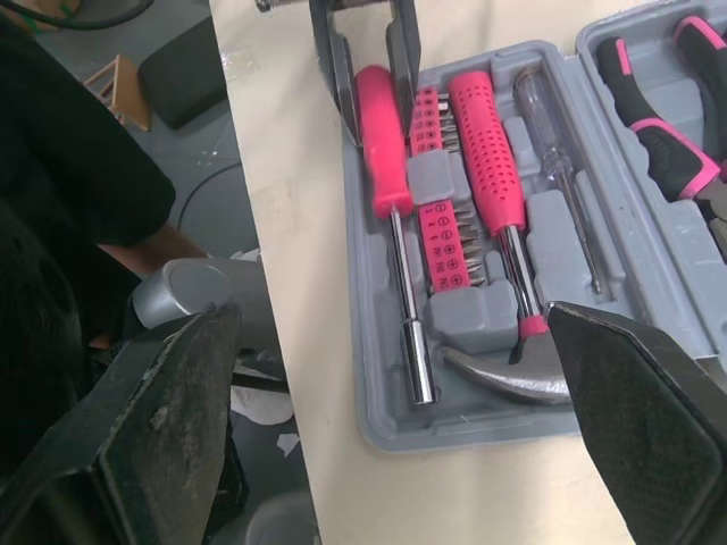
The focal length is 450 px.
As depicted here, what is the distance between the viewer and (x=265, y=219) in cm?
25.8

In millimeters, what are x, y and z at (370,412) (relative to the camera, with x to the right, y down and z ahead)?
(3, 55, 177)

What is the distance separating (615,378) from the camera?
0.074 meters

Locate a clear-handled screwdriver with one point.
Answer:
(551,136)

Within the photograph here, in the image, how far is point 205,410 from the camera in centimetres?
7.6

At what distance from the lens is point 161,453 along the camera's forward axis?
61mm

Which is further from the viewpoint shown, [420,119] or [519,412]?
[420,119]

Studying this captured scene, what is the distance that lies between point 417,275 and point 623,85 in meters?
0.135

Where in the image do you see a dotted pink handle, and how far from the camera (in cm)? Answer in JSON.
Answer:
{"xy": [489, 136], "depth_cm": 21.3}

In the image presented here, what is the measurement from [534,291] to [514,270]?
0.012 m

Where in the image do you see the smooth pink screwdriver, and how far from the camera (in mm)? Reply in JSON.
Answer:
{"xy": [381, 126], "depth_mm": 222}

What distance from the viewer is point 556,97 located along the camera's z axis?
0.711ft

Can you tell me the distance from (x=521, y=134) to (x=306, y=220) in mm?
120

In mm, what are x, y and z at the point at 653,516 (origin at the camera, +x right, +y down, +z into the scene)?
(43, 36, 65)

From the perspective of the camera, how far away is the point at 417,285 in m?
0.201

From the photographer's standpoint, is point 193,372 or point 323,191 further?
point 323,191

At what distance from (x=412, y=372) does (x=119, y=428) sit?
0.456 ft

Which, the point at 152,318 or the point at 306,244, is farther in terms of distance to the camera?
the point at 152,318

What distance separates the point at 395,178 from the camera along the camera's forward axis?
21.2 cm

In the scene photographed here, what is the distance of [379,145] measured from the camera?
0.219 metres
